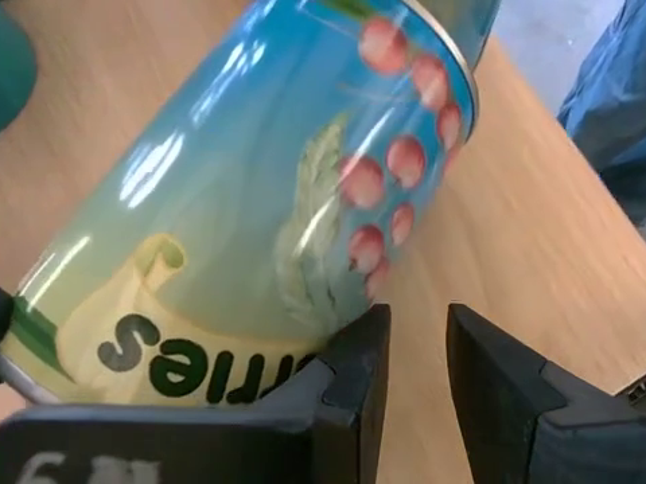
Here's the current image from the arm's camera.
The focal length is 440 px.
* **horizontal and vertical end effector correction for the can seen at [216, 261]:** 4 cm to the left, 3 cm up.
